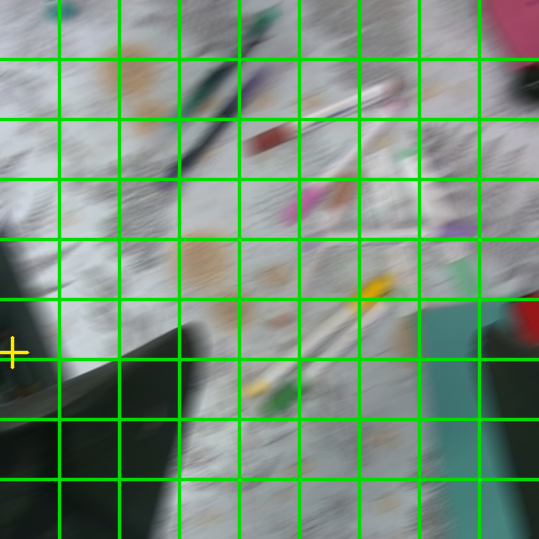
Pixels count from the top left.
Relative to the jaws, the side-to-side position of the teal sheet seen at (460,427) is 3.5 inches right.
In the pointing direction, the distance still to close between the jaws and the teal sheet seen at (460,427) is 2.4 inches.
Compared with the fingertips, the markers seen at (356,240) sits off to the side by 0.4 inches right.
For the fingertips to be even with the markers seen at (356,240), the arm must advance 6.0 inches.
